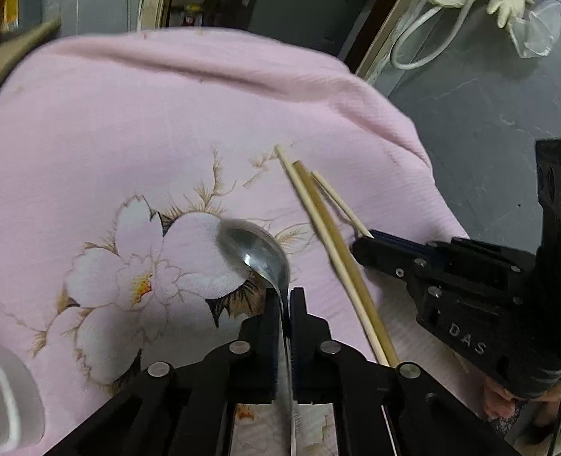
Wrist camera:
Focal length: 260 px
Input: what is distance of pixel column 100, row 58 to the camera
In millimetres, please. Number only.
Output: 172
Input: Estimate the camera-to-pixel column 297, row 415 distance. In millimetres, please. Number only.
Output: 102
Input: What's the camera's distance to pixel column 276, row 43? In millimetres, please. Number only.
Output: 269
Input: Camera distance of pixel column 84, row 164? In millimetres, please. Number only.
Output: 127
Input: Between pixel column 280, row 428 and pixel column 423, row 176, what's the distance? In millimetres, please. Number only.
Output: 249
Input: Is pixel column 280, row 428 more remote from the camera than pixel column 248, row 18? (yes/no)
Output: no
